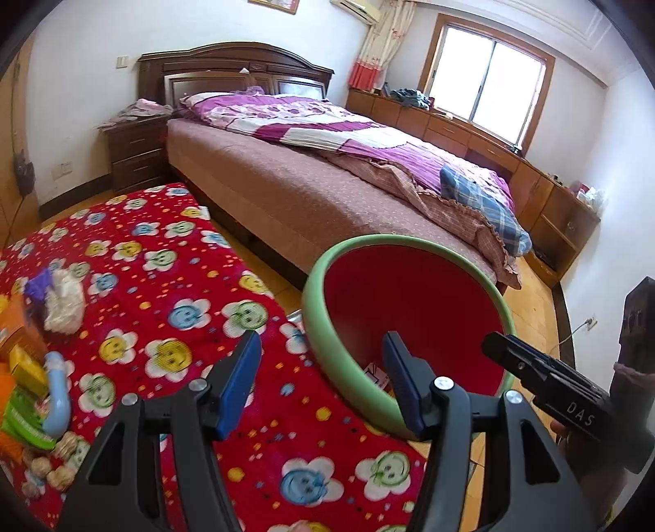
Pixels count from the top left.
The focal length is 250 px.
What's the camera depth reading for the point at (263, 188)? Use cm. 84.2 cm
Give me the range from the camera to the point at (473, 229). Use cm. 58.7 cm
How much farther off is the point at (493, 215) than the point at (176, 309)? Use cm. 37.1 cm
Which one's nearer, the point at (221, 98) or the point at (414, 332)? the point at (414, 332)
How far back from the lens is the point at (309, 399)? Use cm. 15.9 cm
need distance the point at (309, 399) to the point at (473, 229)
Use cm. 62.5 cm
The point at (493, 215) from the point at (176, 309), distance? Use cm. 72.2 cm
